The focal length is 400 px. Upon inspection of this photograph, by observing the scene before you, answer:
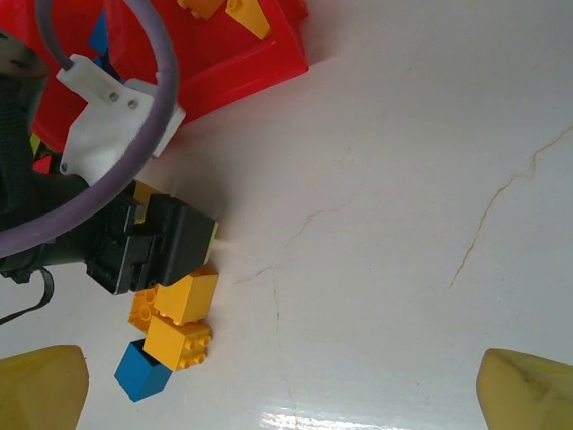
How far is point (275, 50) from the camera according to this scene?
0.258 metres

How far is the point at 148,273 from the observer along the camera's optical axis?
9.92 inches

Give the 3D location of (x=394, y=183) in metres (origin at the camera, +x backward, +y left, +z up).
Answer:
(-0.258, -0.070, 0.020)

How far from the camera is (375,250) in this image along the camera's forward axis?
0.261 metres

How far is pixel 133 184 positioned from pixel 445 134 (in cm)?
20.0

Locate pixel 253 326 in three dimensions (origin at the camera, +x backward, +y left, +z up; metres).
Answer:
(-0.303, 0.026, -0.086)

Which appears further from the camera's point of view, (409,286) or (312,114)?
(312,114)

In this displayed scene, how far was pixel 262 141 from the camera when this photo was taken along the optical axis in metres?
0.311

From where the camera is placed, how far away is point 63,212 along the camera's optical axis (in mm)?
135

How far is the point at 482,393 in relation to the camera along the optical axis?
0.093 m

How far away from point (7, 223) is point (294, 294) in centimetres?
18.2

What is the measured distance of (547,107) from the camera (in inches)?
8.69

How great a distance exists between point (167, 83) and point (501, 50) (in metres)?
0.195

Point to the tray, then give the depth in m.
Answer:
(249, 59), 0.266 m

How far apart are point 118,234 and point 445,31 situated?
23.4 cm

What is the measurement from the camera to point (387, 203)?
260 millimetres

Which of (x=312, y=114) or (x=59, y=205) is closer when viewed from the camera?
(x=59, y=205)

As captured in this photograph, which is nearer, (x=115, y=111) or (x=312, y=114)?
(x=115, y=111)
